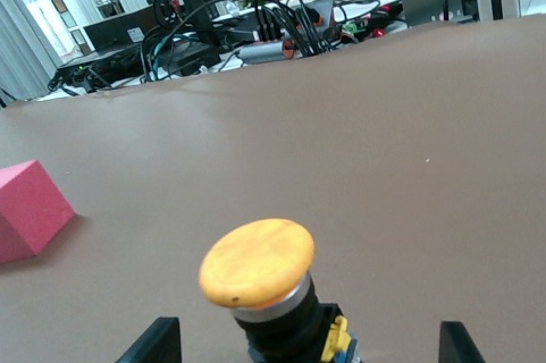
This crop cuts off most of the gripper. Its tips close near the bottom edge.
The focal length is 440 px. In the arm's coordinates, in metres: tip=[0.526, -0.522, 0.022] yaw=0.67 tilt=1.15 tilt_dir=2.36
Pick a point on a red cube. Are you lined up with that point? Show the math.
Red cube: pixel (21, 209)
Where the gripper would land if it went straight down: (310, 345)
Gap right in the picture ~ -0.247 m
Gap up in the picture ~ 0.181 m
Picture right, in the arm's axes = (cos(yaw), sin(yaw)) = (cos(0.67), sin(0.67)) = (0.784, 0.621)
Picture up, in the arm's axes = (-sin(yaw), cos(yaw)) = (-0.621, 0.784)
Move = gap right * picture right + gap up * picture up = -0.247 * (0.784, 0.621) + 0.181 * (-0.621, 0.784) = (-0.306, -0.011) m
Goal = tip + move = (0.526, -0.522) + (-0.306, -0.011) = (0.220, -0.533) m
Distance to move = sqrt((-0.306)**2 + (-0.011)**2) = 0.306 m
Lined up (within 0.02 m)? 0.306 >= 0.02, so no
